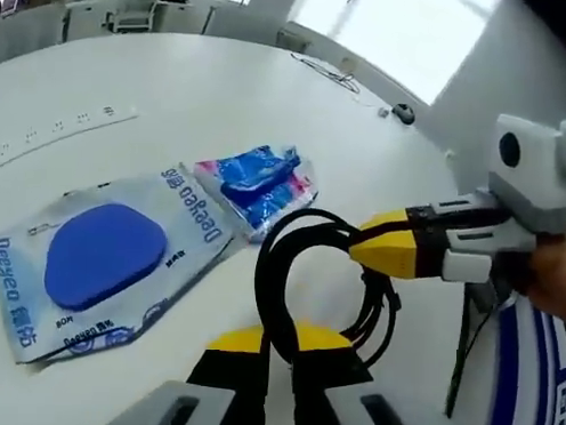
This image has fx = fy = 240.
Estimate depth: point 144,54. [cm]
Maybe 43.5 centimetres.
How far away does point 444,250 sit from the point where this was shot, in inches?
I'd estimate 4.6 inches.
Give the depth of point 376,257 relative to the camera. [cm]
Approximately 14.3 centimetres.
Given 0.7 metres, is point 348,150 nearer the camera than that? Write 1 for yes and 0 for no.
1
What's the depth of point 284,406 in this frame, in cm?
Somewhere near 13.9 centimetres.
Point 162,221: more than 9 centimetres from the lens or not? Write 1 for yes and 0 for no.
1
